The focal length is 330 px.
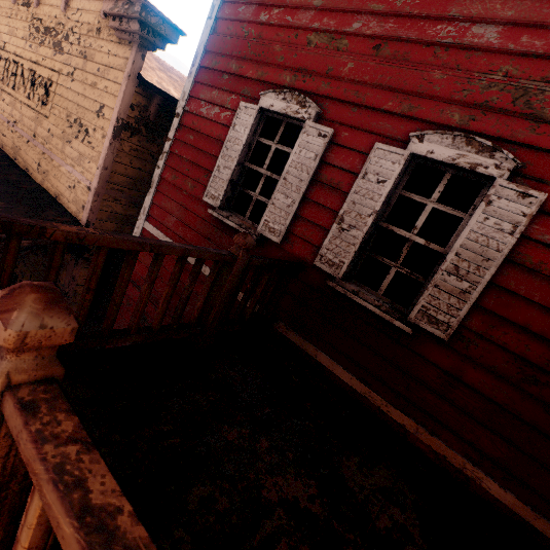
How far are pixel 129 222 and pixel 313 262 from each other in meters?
4.94

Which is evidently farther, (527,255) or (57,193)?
(57,193)

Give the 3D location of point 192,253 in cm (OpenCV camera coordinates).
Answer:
(-60, -15, 233)

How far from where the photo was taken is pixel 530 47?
283 centimetres

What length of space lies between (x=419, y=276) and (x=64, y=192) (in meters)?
7.12

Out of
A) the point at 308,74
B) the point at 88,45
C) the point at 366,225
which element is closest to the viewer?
the point at 366,225

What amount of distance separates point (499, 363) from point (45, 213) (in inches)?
296

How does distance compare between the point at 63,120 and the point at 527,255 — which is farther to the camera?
the point at 63,120

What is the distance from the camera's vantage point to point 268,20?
4.25 meters

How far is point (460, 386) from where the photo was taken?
9.70 feet

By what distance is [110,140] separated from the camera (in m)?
5.91

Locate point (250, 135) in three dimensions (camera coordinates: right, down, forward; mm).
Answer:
(-332, -1796, 4274)

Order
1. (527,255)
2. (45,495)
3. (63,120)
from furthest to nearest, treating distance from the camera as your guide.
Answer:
(63,120) > (527,255) > (45,495)

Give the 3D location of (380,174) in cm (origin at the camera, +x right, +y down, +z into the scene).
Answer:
(103, -99, 336)

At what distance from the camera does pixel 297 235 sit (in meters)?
3.88

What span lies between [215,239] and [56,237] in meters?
3.03

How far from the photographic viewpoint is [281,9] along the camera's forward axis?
4174 mm

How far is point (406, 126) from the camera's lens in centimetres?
331

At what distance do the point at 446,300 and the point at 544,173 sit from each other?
1211mm

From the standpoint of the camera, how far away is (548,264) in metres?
2.69

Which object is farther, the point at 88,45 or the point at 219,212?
the point at 88,45

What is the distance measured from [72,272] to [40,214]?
1254 mm

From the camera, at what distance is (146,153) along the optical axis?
6570 millimetres
